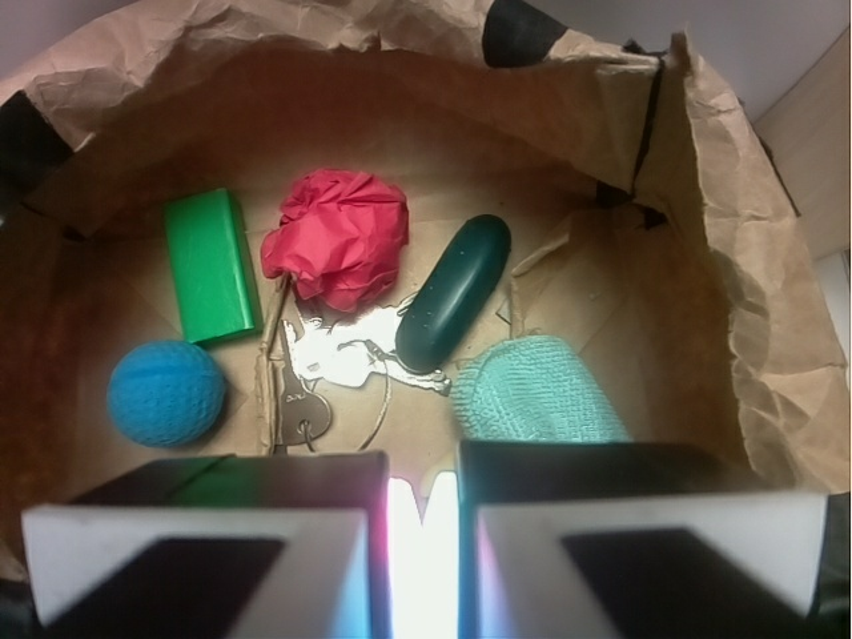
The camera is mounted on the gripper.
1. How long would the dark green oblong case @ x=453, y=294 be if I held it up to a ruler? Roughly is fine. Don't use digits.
seven centimetres
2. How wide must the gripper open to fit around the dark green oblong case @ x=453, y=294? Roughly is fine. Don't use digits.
three centimetres
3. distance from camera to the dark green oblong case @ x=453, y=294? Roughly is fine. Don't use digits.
seventeen centimetres
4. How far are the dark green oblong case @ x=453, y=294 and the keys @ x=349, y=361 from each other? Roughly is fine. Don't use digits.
five centimetres
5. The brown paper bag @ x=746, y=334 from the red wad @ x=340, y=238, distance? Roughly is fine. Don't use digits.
twelve centimetres
